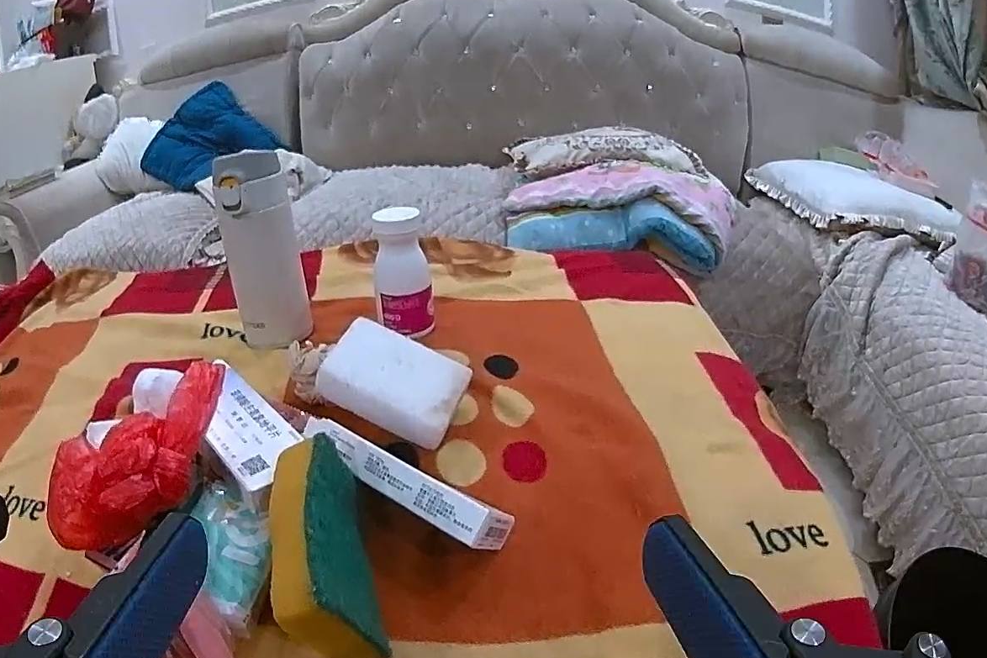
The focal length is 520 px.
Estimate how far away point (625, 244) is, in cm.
94.3
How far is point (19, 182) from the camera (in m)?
1.262
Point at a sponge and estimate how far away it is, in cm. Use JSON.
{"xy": [326, 605], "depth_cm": 17.5}
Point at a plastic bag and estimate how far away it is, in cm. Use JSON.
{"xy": [107, 491], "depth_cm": 21.2}
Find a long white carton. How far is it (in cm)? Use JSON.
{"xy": [480, 525], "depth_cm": 22.7}
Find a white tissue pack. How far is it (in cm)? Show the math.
Position in the image: (377, 373)
Endpoints: (328, 350), (453, 411)
Size in the image = √((453 − 328)² + (411 − 350)²) = 139 px
Real size ≈ 8.6 cm
Distance = focal length × real size / size in the image = 520 × 8.6 / 139 = 32.2 cm
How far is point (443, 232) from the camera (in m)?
1.047
